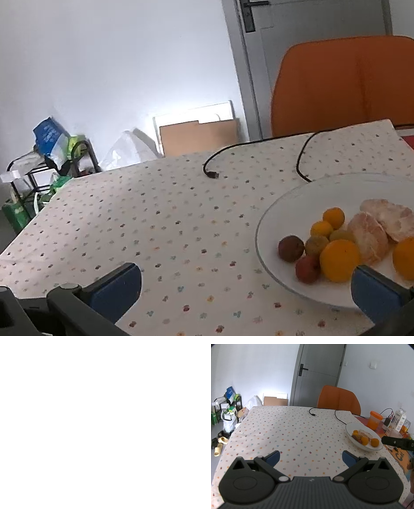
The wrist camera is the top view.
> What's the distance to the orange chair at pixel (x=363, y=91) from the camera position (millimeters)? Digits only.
738
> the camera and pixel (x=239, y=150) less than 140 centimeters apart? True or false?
true
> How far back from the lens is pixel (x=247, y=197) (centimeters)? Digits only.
45.8
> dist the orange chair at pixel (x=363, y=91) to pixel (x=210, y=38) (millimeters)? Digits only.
1132
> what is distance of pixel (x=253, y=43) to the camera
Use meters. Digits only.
1.637
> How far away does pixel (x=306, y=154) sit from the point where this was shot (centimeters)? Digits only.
53.0
